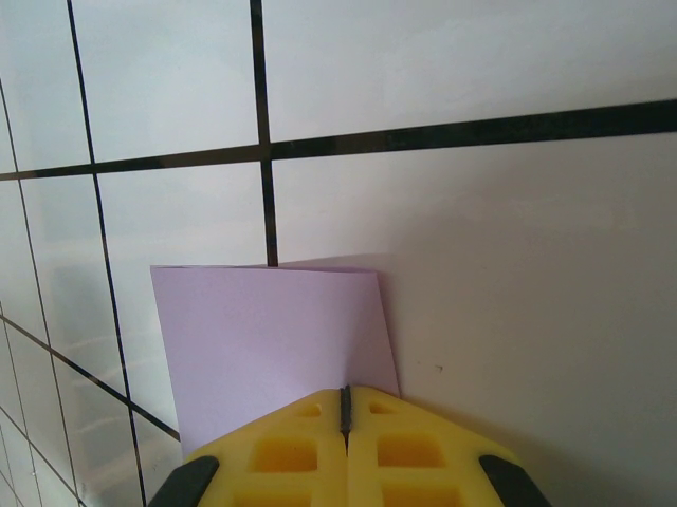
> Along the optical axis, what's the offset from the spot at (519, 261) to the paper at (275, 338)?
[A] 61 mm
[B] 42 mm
B
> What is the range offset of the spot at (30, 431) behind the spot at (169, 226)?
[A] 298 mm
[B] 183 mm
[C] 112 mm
B
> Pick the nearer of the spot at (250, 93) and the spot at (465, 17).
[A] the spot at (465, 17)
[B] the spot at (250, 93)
A
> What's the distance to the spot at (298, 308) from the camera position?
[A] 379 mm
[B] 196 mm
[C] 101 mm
C
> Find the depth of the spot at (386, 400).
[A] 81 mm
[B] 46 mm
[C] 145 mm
A
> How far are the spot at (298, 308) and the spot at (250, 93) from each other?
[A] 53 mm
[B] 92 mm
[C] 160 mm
A
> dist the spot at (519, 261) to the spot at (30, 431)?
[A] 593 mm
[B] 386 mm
B
